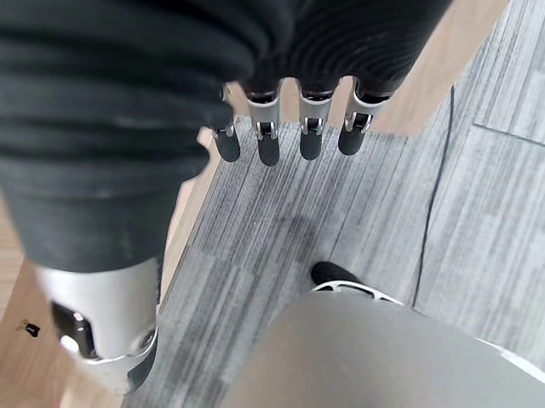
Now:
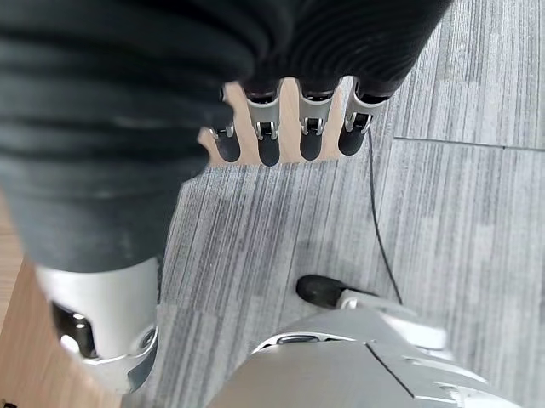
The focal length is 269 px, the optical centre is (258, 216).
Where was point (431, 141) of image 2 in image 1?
[511, 136]
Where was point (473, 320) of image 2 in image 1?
[511, 323]
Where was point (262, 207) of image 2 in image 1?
[317, 173]
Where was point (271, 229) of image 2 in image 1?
[322, 198]
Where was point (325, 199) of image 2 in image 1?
[387, 177]
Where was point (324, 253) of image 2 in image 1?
[375, 232]
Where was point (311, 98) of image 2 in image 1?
on the gripper
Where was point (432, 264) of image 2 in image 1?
[483, 262]
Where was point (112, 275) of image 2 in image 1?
on the gripper
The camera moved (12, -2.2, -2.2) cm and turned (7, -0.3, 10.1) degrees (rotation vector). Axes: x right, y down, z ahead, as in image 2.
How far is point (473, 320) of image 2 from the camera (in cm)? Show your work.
In image 1: (511, 323)
Lens distortion: small
Corrected for the turn = (511, 323) rotated by (-7, 0.3, -10.1) degrees = (545, 314)
Disparity in x = 545 - 473 = 72 px
Pixels from centre = 545 - 258 = 287 px
Depth = (focal length * move right - pixels from centre * move ahead) / disparity = (269 * 12 - 287 * (-2.2)) / 72 = (3228 - (-631.4)) / 72 = 3859.4 / 72 = 53.6 cm
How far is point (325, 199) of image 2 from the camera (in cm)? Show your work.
In image 1: (387, 177)
Lens distortion: small
Corrected for the turn = (387, 177) rotated by (-7, 0.3, -10.1) degrees = (381, 188)
Disparity in x = 381 - 325 = 56 px
Pixels from centre = 381 - 258 = 123 px
Depth = (focal length * move right - pixels from centre * move ahead) / disparity = (269 * 12 - 123 * (-2.2)) / 56 = (3228 - (-270.6)) / 56 = 3498.6 / 56 = 62.5 cm
